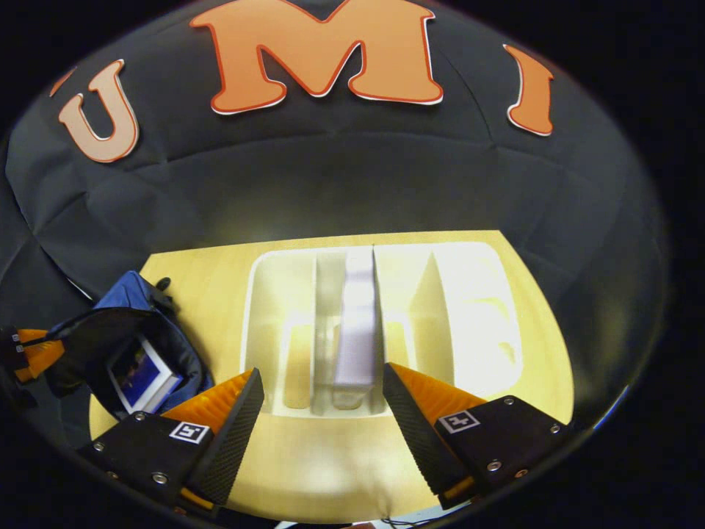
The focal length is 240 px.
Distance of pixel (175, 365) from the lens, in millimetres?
Approximately 297 millimetres.
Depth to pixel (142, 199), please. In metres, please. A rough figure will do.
Approximately 0.35 metres.
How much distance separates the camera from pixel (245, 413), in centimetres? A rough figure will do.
Approximately 9 centimetres.
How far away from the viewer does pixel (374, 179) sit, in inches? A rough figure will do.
Approximately 16 inches.
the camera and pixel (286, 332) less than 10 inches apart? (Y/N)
N.
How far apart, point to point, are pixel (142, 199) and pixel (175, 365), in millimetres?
Approximately 419 millimetres.
